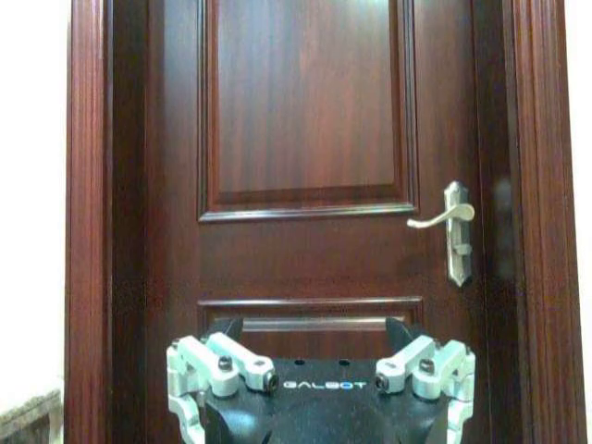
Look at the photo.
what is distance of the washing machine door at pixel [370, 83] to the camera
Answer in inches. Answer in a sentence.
I'd need a view that shows the washing machine door, and this one doesn't.
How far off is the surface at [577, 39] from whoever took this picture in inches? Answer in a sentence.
Relative to the camera, the surface at [577, 39] sits at a depth of 19 inches.
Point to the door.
[305, 166]
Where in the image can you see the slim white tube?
I can't tell, because I don't see any slim white tube.
